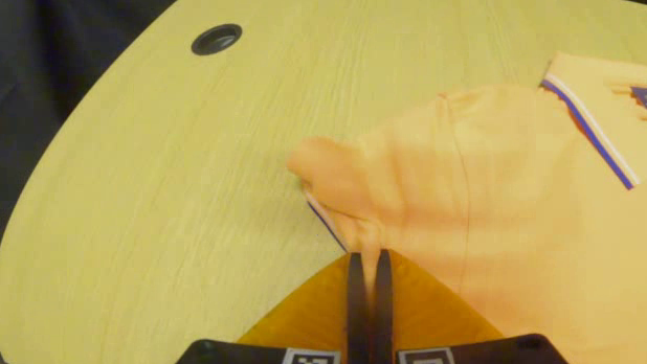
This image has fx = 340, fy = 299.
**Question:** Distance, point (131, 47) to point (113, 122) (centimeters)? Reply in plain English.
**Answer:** About 15.8 cm apart.

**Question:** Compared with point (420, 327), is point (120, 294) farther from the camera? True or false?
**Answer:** true

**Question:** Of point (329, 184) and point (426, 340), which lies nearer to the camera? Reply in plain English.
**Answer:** Point (426, 340), by the look of it.

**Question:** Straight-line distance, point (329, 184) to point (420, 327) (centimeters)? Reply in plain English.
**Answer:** Looks like 10.5 cm.

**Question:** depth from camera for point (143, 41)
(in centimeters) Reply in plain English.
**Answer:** Roughly 35.0 cm from the viewpoint.

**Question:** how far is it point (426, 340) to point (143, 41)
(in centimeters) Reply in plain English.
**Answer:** I'd say 44.6 cm.

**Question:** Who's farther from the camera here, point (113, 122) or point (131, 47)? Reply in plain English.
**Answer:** Point (131, 47) is further.

